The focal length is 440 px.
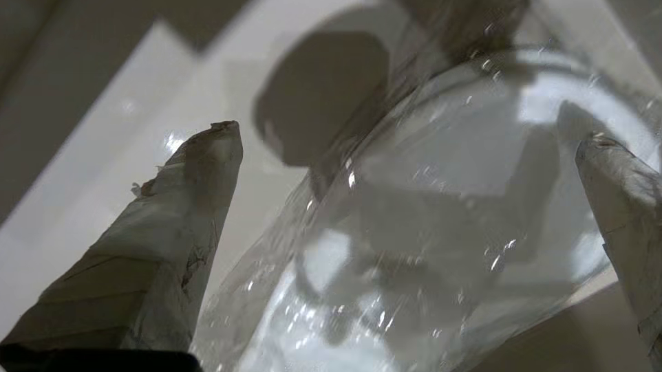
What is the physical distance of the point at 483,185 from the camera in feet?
0.521

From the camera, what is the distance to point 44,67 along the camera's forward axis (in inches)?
6.59

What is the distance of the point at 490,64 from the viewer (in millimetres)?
136

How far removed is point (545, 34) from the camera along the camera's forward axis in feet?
0.480

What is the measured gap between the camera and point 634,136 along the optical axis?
0.144 meters

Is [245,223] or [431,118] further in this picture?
[245,223]

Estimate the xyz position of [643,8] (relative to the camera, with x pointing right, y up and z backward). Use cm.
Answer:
(11.3, 6.4, -14.7)

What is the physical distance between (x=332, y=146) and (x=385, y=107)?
0.092 feet

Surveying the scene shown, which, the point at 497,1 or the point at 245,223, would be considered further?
the point at 245,223

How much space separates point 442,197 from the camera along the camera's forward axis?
162mm

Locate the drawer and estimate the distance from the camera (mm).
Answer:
[240, 90], 167 mm

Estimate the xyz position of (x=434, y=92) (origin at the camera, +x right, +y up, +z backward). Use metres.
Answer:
(0.034, 0.031, -0.142)

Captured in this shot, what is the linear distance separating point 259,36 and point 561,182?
120 millimetres

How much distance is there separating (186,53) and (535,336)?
7.75 inches

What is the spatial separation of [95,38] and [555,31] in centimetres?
16.1

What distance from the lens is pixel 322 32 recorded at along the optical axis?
0.158m

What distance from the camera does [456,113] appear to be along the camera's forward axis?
0.470 feet
